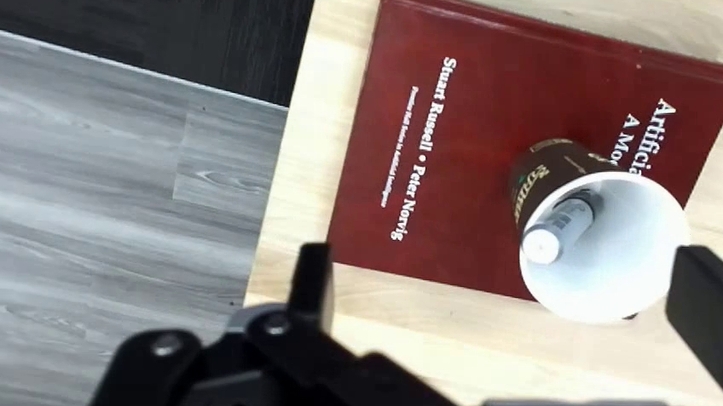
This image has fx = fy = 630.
In this image, the depth of the point at (35, 203) is roughly 142.4 cm.
Judging by eye, the point at (610, 148) is 41.5 cm from the camera.
Judging by eye, the cup near (633, 260) is 35.5 cm from the camera.
The point at (99, 67) is farther from the camera than the marker near (558, 231) by 100.1 cm.
Comparing the point at (154, 129) and the point at (359, 125), the smaller distance from the camera belongs to the point at (359, 125).
The distance separating the cup near (633, 260) and the marker near (558, 231) is roughly 8.5 cm.
